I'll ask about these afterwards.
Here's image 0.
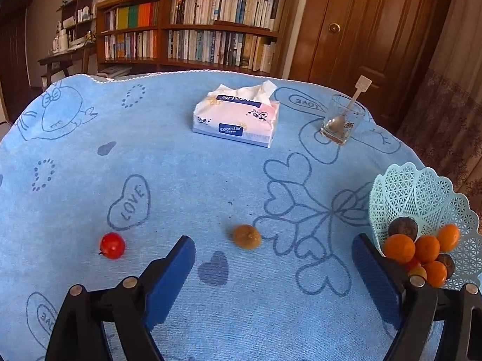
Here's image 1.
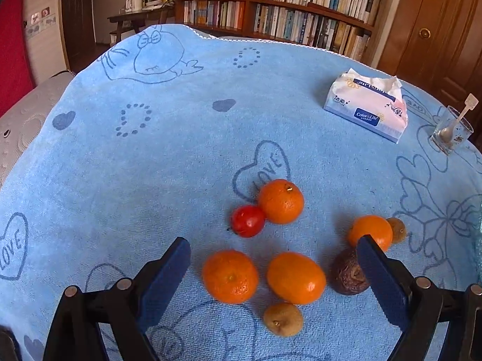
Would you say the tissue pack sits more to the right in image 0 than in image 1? no
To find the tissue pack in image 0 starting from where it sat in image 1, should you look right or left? left
